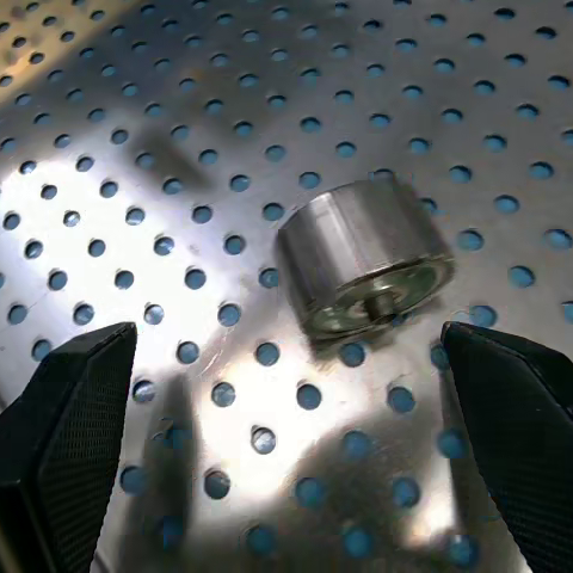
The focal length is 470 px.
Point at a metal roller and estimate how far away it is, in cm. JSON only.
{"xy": [363, 256], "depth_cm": 9.4}
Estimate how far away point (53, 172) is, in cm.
15.4
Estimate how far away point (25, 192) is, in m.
0.152
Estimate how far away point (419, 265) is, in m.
0.094
